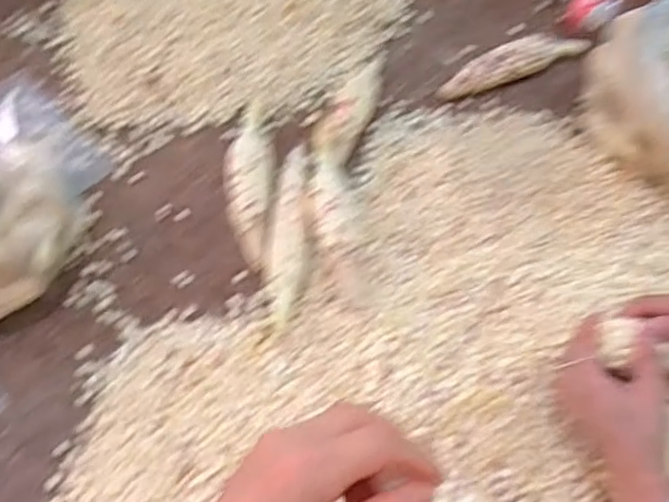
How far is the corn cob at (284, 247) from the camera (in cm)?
71.4
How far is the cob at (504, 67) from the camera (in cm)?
84.9
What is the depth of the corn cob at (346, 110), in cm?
81.2
